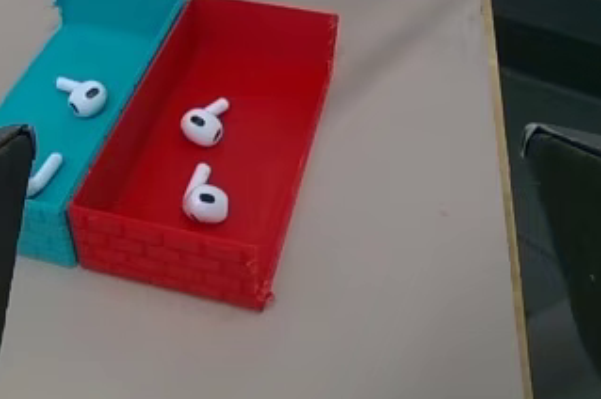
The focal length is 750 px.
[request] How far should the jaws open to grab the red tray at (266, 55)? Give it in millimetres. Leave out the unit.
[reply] 77
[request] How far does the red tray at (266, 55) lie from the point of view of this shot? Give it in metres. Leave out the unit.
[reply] 0.355
